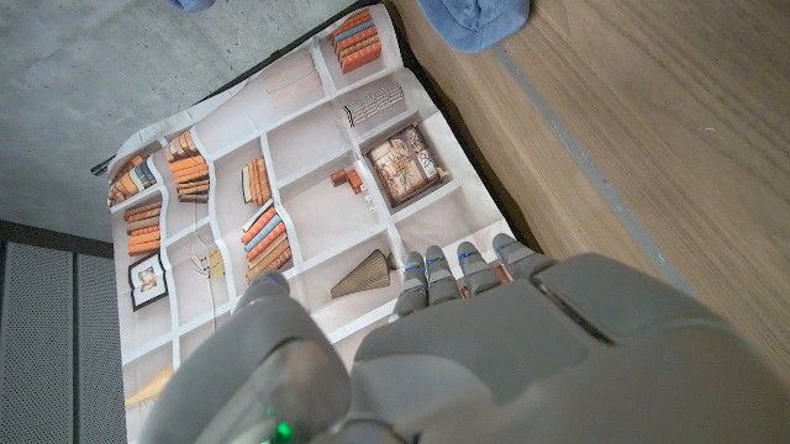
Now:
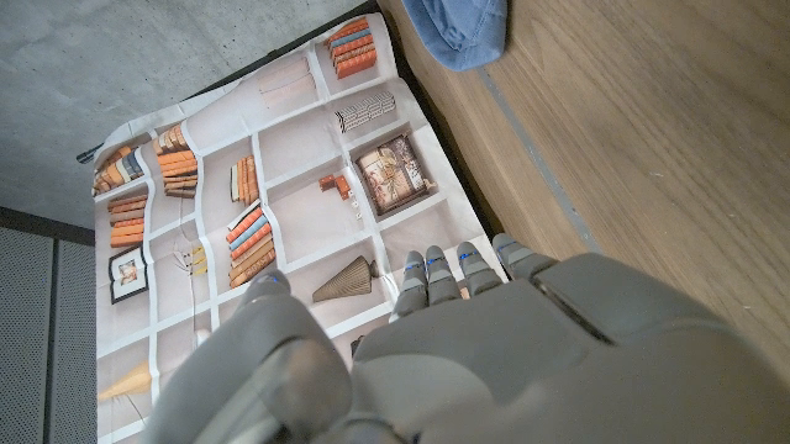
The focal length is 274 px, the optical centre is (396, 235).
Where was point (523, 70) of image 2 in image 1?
[546, 39]
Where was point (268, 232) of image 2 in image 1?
[282, 231]
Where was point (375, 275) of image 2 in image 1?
[393, 268]
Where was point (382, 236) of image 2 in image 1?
[397, 228]
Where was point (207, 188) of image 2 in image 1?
[220, 191]
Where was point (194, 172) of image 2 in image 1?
[206, 176]
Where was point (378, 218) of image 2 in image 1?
[392, 211]
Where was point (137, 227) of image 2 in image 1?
[154, 234]
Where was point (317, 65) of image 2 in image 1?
[322, 61]
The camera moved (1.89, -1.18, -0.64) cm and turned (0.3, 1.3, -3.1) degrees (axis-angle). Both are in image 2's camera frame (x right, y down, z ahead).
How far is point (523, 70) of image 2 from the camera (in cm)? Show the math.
In image 1: (546, 39)
Lens distortion: small, but non-square pixels can throw off triangulation
Estimated depth ≈ 26.4 cm
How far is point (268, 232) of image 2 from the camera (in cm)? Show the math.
In image 1: (282, 231)
Lens distortion: small
Without the rotation = (282, 231) rotated by (-0.3, -1.3, 3.1) degrees = (275, 226)
Shift in x = 275 − 268 = 7 px, too small to triangulate
Estimated depth ≈ 58.9 cm
